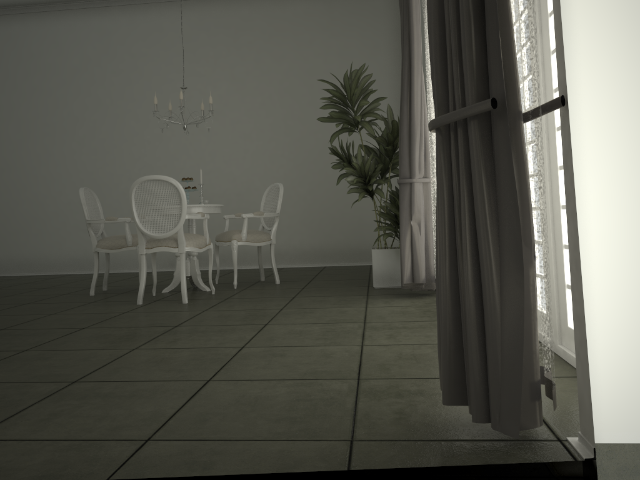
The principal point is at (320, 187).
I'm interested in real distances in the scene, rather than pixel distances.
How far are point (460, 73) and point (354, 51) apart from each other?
624 cm

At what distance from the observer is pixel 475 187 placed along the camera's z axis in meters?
1.60

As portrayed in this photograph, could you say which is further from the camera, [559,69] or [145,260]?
[145,260]

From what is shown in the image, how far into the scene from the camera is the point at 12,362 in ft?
8.91

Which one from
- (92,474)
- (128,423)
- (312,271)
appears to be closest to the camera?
(92,474)

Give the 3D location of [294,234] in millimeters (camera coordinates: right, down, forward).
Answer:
(-361, 652, 7679)

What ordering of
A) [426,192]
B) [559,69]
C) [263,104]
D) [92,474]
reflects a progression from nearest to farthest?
[92,474], [559,69], [426,192], [263,104]

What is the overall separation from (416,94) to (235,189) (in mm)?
4270

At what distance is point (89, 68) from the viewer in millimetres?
8117

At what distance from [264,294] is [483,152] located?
3.63m

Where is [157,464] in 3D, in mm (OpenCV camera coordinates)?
(-441, 750, 1494)

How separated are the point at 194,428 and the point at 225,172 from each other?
623 cm

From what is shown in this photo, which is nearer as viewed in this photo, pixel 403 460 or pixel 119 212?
pixel 403 460

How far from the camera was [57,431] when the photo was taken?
1767 millimetres

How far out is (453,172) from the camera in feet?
5.59

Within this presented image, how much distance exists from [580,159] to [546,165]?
3.20ft

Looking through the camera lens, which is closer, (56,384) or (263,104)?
(56,384)

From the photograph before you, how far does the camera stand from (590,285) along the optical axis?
5.07ft

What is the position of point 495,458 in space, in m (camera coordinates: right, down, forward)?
(0.46, 0.71, 1.45)

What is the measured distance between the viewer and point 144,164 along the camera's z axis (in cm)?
795

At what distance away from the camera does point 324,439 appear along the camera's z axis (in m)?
1.62

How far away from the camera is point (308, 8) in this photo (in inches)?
308

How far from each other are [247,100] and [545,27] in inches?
228
